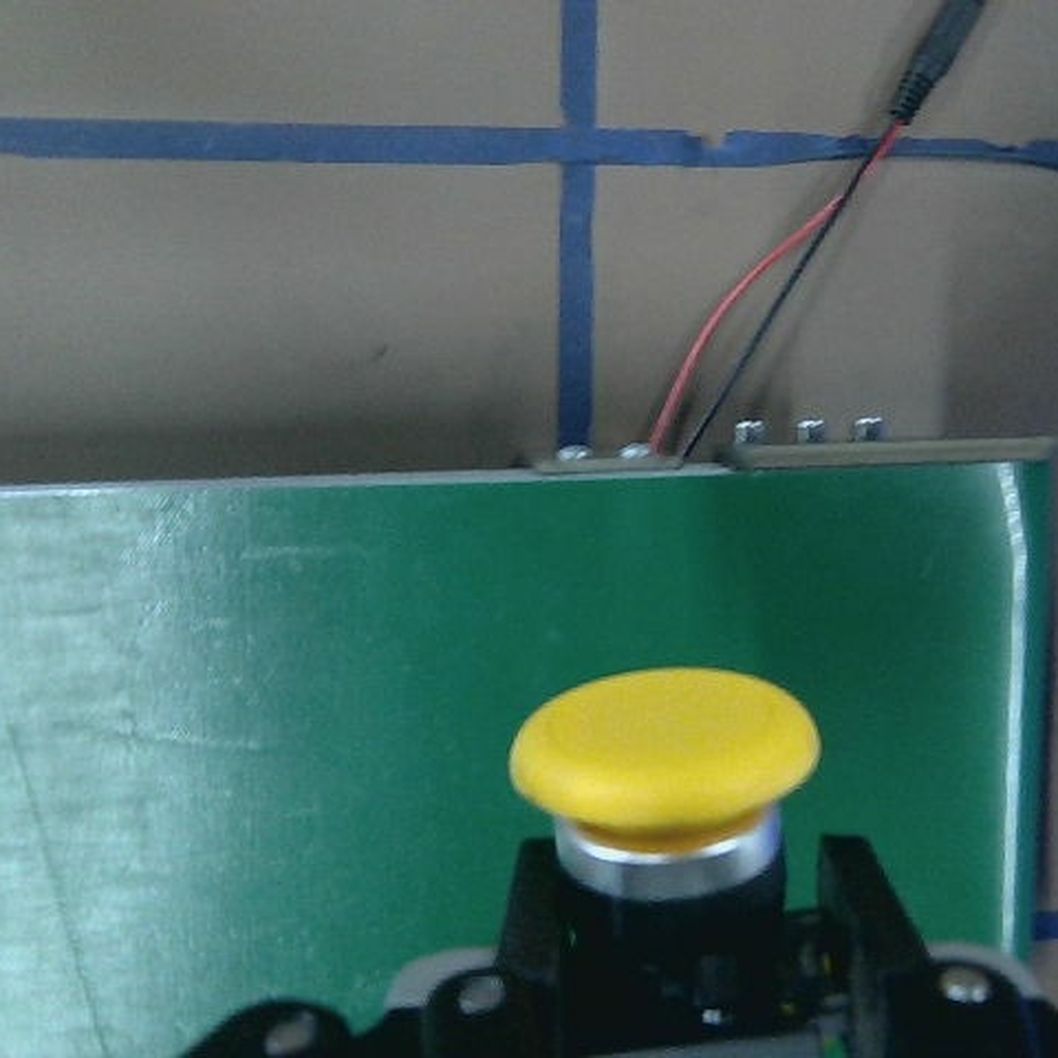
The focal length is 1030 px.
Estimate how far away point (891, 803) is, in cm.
25.0
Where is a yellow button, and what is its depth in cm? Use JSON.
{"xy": [660, 759], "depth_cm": 14.2}
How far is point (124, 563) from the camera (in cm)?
22.4
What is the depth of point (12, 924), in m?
0.233
